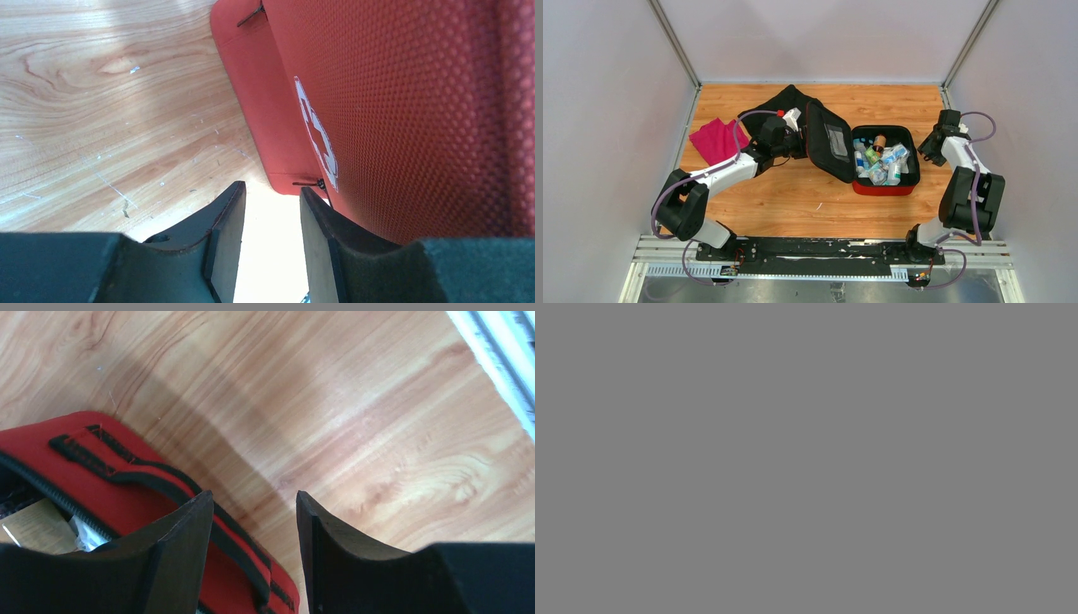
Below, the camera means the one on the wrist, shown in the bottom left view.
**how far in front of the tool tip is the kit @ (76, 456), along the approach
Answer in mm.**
Looks like 14 millimeters.

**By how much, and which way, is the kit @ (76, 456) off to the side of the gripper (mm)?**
Approximately 96 millimeters left.

